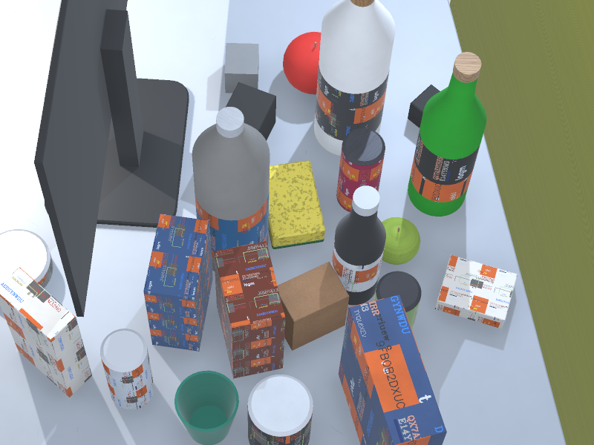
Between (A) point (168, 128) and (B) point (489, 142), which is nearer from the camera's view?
(A) point (168, 128)

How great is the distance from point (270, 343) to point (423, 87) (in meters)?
0.470

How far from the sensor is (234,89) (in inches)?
74.99

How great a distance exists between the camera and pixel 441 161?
1.711 metres

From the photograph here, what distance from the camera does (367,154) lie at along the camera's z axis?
1721mm

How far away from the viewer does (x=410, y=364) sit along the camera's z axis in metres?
1.523

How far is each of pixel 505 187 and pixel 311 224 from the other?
875 millimetres

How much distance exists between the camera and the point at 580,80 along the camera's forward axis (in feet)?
6.779

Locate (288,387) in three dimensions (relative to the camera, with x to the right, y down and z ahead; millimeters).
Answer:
(-10, 187, 1608)

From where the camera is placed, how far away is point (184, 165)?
1.861 m

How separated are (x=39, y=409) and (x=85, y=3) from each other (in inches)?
20.02

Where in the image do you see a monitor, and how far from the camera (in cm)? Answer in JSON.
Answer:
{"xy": [82, 135], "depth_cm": 152.6}

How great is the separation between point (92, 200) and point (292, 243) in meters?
0.291

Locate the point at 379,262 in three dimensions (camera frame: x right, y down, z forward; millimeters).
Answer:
(99, 48, 1700)

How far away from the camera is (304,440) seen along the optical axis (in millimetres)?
1641

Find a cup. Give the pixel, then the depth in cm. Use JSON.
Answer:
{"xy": [207, 406], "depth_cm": 170.6}

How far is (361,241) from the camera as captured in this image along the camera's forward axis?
1.636 m

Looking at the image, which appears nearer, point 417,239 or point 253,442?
point 253,442
